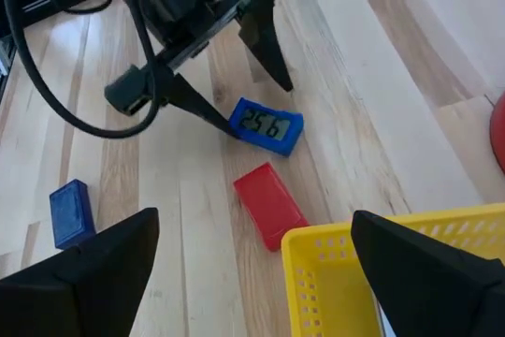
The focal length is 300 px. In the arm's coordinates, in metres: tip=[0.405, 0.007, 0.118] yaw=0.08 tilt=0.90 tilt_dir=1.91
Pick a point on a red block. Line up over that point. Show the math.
Red block: at (266, 199)
Where the gripper would land: (287, 262)
Gap right in the picture ~ -0.017 m
Gap up in the picture ~ 0.057 m
Picture right, in the arm's axes = (cos(yaw), sin(yaw)) = (cos(0.08), sin(0.08)) = (0.997, 0.080)
Picture up, in the arm's axes = (-sin(yaw), cos(yaw)) = (-0.080, 0.997)
Move = gap right * picture right + gap up * picture up = -0.017 * (0.997, 0.080) + 0.057 * (-0.080, 0.997) = (-0.022, 0.055) m
Target = tip + move = (0.405, 0.007) + (-0.022, 0.055) = (0.383, 0.062) m
Distance to move = sqrt((-0.022)**2 + 0.055**2) = 0.059 m
Lined up before moving (within 0.02 m)? 0.059 >= 0.02, so no
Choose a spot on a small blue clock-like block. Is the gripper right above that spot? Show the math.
Small blue clock-like block: at (268, 127)
Where the gripper would land: (287, 262)
Gap right in the picture ~ -0.010 m
Gap up in the picture ~ 0.122 m
Picture right, in the arm's axes = (cos(yaw), sin(yaw)) = (cos(0.08), sin(0.08)) = (0.997, 0.080)
Picture up, in the arm's axes = (-sin(yaw), cos(yaw)) = (-0.080, 0.997)
Move = gap right * picture right + gap up * picture up = -0.010 * (0.997, 0.080) + 0.122 * (-0.080, 0.997) = (-0.020, 0.121) m
Target = tip + move = (0.405, 0.007) + (-0.020, 0.121) = (0.385, 0.128) m
Distance to move = sqrt((-0.020)**2 + 0.121**2) = 0.123 m
Lined up (within 0.02 m)? 0.123 >= 0.02, so no
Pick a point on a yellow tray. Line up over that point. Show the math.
Yellow tray: at (484, 229)
Where the gripper would land: (287, 262)
Gap right in the picture ~ 0.106 m
Gap up in the picture ~ 0.015 m
Picture right, in the arm's axes = (cos(yaw), sin(yaw)) = (cos(0.08), sin(0.08)) = (0.997, 0.080)
Picture up, in the arm's axes = (-sin(yaw), cos(yaw)) = (-0.080, 0.997)
Move = gap right * picture right + gap up * picture up = 0.106 * (0.997, 0.080) + 0.015 * (-0.080, 0.997) = (0.104, 0.023) m
Target = tip + move = (0.405, 0.007) + (0.104, 0.023) = (0.509, 0.030) m
Distance to move = sqrt(0.104**2 + 0.023**2) = 0.107 m
Lined up before moving (within 0.02 m)? 0.107 >= 0.02, so no
